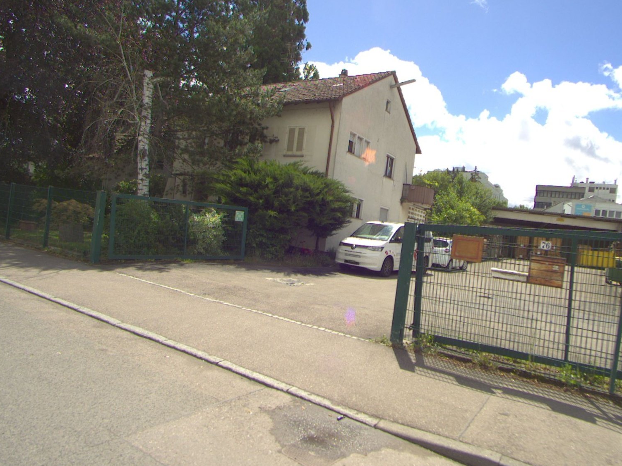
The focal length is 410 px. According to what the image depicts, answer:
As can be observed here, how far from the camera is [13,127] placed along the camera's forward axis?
16.3m

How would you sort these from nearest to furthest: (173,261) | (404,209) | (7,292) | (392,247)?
(7,292)
(173,261)
(392,247)
(404,209)

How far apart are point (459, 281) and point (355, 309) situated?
868 cm

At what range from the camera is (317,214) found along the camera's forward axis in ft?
46.7

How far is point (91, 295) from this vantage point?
24.2 feet

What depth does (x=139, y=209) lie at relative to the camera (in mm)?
11154

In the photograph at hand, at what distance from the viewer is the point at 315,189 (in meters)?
14.2

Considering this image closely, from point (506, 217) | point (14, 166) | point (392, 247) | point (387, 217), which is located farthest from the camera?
point (506, 217)

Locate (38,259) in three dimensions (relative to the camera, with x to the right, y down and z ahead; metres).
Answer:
(-6.70, 0.63, 10.65)

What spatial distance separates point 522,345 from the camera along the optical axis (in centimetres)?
620

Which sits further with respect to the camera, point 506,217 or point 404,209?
point 506,217

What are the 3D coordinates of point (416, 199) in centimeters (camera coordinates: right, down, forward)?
(606, -183, 2312)

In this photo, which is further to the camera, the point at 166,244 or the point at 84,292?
the point at 166,244

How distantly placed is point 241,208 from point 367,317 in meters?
6.99

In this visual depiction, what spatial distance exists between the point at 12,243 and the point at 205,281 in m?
7.53

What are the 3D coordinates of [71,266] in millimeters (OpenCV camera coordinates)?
(-5521, 754, 9918)

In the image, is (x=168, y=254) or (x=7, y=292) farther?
(x=168, y=254)

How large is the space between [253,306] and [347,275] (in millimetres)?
6431

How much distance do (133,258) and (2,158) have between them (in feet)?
29.4

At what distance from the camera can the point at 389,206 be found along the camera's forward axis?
22.3 m

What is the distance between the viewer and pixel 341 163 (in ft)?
59.0

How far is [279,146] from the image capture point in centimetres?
1955

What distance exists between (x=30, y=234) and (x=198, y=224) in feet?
22.8
